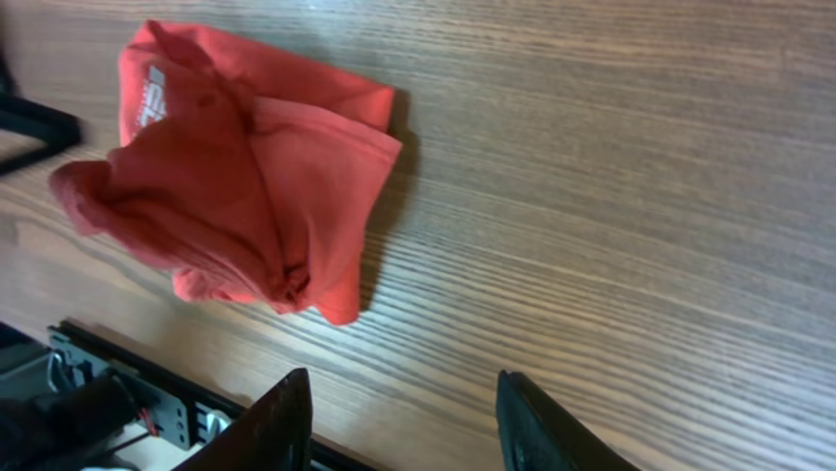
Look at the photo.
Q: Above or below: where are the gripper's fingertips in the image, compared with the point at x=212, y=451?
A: Above
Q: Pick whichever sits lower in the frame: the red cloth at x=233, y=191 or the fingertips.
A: The fingertips
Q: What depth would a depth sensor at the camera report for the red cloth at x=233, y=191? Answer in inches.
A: Approximately 10.8 inches
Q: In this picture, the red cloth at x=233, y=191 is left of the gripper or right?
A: Left
